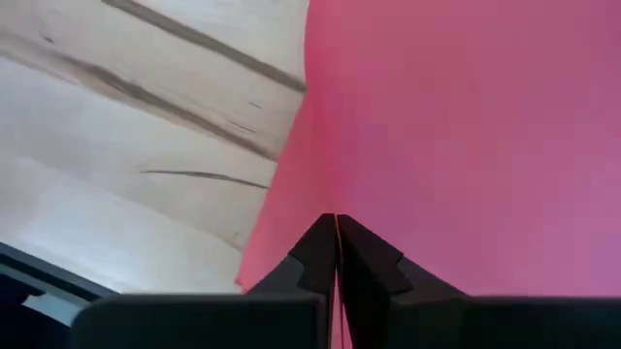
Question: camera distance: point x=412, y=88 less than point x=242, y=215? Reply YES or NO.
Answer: YES

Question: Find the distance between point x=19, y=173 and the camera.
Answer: 0.158 m

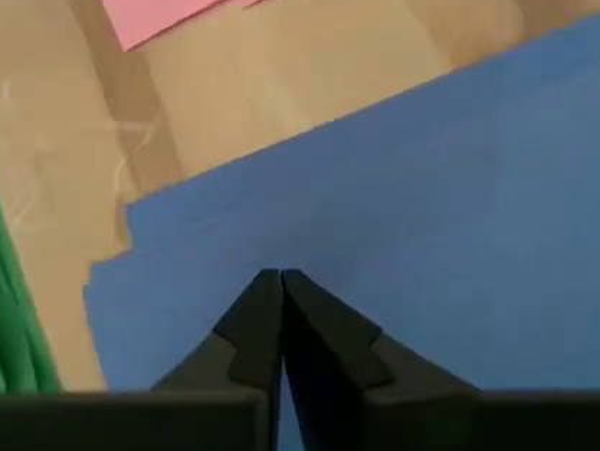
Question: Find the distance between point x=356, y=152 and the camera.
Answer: 0.115 m

